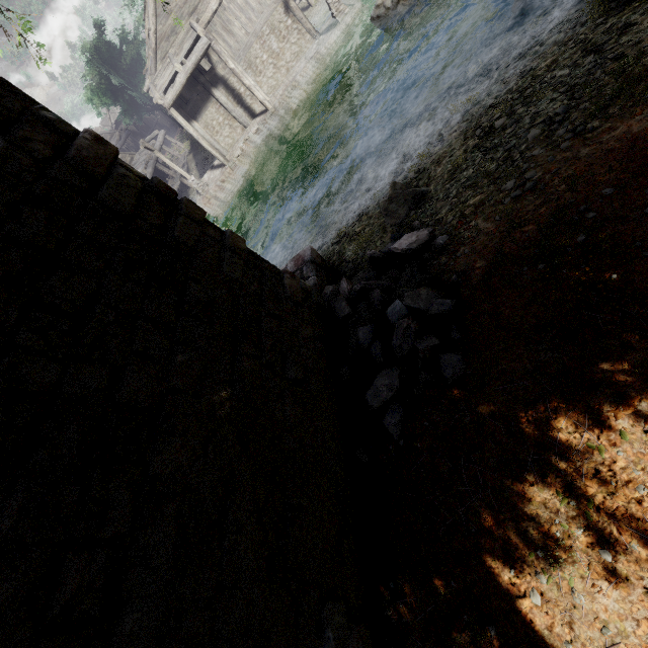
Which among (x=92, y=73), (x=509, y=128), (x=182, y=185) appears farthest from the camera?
(x=92, y=73)

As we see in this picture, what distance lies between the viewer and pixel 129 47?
114 ft

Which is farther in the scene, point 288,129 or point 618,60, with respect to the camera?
point 288,129

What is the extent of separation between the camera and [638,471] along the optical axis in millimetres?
2998

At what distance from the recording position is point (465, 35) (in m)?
11.4

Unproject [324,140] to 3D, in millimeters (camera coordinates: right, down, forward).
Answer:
(26, -9465, 16688)

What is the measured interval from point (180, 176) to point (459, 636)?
34.7 metres

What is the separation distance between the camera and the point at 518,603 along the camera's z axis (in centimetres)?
322

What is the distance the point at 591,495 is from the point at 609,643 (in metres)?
1.13

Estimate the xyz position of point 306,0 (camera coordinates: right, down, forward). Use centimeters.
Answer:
(-132, -2412, 2416)

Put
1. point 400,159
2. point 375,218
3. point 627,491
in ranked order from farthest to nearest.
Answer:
point 400,159
point 375,218
point 627,491

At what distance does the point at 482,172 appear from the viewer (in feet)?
21.7

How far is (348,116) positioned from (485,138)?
34.2ft

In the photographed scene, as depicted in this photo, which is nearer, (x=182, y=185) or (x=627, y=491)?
(x=627, y=491)

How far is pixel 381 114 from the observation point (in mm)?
13375

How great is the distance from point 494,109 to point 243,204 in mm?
17253

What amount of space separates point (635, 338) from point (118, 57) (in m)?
50.1

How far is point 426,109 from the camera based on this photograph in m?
10.8

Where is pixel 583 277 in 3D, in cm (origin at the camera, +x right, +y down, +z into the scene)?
(309, -55, 385)

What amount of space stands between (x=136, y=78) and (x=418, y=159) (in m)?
43.0

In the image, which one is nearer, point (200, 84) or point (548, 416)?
point (548, 416)

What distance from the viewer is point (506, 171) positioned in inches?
230

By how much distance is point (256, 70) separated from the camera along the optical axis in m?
21.8
